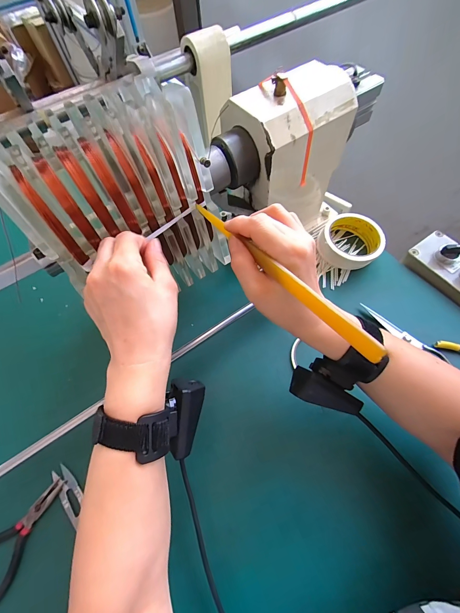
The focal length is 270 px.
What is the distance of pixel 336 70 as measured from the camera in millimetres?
332

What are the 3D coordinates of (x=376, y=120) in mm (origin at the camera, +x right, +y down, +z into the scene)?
(604, -764, 1127)

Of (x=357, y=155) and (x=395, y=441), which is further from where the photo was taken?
(x=357, y=155)

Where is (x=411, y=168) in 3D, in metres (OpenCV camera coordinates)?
(0.706, -0.539, 1.069)

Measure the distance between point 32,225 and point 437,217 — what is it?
127.3cm

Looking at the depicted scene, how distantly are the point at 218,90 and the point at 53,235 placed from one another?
32.8 centimetres

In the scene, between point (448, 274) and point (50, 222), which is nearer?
point (50, 222)

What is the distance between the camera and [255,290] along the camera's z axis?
0.736 feet

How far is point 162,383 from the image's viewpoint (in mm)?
227

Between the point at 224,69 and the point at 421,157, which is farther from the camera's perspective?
the point at 421,157

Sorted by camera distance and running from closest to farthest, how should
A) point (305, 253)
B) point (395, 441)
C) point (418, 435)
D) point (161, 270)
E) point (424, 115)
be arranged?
1. point (305, 253)
2. point (161, 270)
3. point (418, 435)
4. point (395, 441)
5. point (424, 115)

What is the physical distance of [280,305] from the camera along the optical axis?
0.223m

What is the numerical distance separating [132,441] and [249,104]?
1.131 ft

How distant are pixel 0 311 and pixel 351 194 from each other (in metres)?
1.474

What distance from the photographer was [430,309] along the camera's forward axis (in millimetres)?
436

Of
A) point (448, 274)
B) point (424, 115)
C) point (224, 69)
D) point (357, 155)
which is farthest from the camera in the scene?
point (357, 155)

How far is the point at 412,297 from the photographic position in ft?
1.472

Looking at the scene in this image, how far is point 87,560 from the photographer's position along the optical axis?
19.6 centimetres

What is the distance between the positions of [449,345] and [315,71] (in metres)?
0.391

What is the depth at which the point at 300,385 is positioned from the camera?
269mm

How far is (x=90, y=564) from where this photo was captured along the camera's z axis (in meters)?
0.194

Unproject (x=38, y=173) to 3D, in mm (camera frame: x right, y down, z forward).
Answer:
(-152, -105, 217)

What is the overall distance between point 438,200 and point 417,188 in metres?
0.094
